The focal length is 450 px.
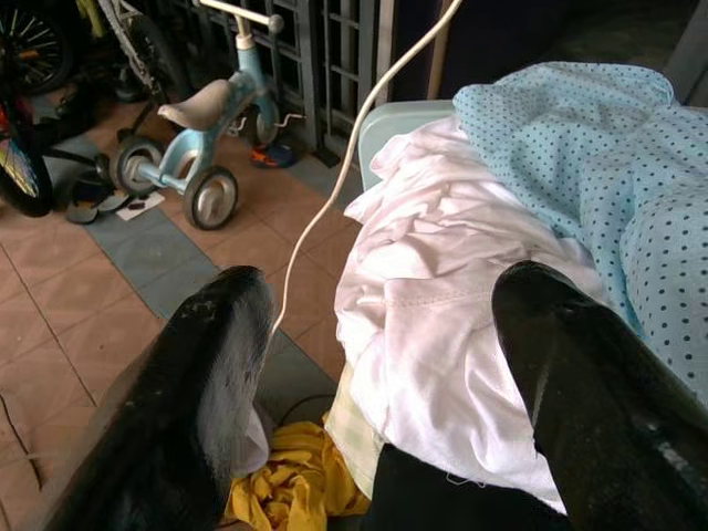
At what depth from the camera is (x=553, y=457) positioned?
3.10 inches

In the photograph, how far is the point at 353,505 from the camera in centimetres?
72.6

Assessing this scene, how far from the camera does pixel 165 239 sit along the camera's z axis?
1.128m

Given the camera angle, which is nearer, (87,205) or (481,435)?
(481,435)

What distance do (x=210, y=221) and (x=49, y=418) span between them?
0.531 meters

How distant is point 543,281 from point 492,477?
0.447 feet

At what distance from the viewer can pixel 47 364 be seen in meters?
0.912

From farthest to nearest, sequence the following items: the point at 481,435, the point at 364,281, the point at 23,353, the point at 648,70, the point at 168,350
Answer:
the point at 23,353 → the point at 648,70 → the point at 364,281 → the point at 481,435 → the point at 168,350

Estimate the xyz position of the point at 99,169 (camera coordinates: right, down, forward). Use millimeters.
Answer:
(-697, -254, 1186)

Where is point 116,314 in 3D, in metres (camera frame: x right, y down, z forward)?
(-0.539, 0.113, 0.986)

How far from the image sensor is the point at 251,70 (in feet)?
3.949

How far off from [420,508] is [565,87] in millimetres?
330

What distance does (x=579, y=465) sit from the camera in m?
0.071

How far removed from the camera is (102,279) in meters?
1.045

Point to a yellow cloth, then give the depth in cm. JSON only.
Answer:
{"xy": [292, 487], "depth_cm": 73.4}

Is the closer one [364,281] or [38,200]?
[364,281]

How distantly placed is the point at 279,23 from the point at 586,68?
897 millimetres

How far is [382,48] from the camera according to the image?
3.844ft
